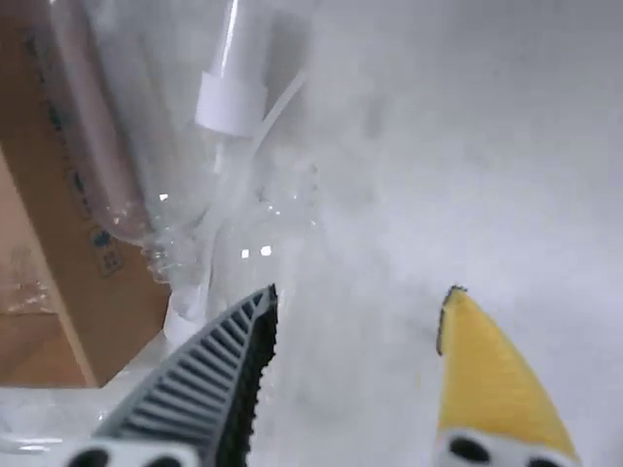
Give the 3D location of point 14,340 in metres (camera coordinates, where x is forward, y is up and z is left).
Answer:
(0.223, -0.054, 0.151)

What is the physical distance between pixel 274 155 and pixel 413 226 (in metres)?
0.060

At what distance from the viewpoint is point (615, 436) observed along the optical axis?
0.167 m

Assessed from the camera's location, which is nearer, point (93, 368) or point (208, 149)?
point (93, 368)

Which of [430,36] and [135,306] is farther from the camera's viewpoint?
[135,306]

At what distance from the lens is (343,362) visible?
0.191 metres

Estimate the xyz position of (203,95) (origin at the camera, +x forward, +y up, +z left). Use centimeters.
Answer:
(14.7, 4.6, 3.6)

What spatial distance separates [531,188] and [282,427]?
152 millimetres

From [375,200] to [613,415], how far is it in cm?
12.1

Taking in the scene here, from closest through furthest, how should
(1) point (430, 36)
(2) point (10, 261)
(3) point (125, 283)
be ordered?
(1) point (430, 36), (3) point (125, 283), (2) point (10, 261)

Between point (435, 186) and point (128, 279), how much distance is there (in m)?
0.123

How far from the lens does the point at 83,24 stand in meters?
0.172

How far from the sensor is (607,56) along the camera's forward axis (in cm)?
13.2

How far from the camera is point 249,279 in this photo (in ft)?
0.628

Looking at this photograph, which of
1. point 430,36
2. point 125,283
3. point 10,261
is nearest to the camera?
point 430,36

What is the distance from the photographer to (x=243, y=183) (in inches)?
7.03

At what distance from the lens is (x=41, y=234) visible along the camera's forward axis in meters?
0.138

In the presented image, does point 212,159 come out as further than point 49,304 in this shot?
No

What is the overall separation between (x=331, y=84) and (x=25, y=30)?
10.6cm

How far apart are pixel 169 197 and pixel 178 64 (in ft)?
0.178

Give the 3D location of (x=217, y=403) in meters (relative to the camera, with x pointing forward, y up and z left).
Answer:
(0.089, -0.034, 0.019)

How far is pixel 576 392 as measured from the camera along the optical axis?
0.166 metres

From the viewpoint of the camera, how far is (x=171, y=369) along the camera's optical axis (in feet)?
0.313
